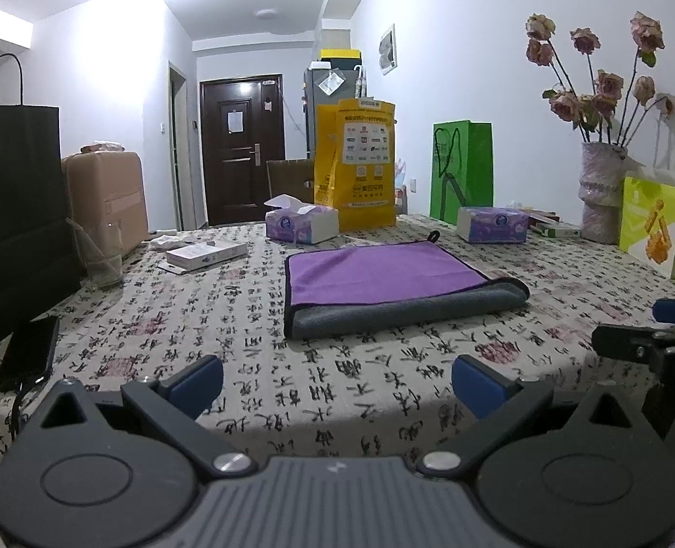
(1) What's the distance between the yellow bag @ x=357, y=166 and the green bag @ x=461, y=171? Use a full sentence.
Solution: The estimated distance from the green bag @ x=461, y=171 to the yellow bag @ x=357, y=166 is 26.5cm.
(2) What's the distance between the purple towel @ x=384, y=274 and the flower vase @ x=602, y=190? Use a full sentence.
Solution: The estimated distance from the flower vase @ x=602, y=190 to the purple towel @ x=384, y=274 is 57.9cm.
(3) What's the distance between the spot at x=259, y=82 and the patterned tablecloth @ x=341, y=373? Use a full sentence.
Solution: The estimated distance from the patterned tablecloth @ x=341, y=373 to the spot at x=259, y=82 is 499.9cm.
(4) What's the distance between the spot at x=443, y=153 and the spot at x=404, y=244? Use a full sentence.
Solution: The estimated distance from the spot at x=404, y=244 to the spot at x=443, y=153 is 36.2cm.
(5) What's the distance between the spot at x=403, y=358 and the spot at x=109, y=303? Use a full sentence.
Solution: The estimated distance from the spot at x=109, y=303 to the spot at x=403, y=358 is 41.3cm.
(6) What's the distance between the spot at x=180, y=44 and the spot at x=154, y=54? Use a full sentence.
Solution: The estimated distance from the spot at x=154, y=54 to the spot at x=180, y=44 is 98.3cm.
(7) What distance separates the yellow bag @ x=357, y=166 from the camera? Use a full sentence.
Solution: As far as I can tell, the yellow bag @ x=357, y=166 is 76.5cm from the camera.
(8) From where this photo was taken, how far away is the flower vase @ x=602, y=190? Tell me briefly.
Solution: The depth of the flower vase @ x=602, y=190 is 63.5cm.
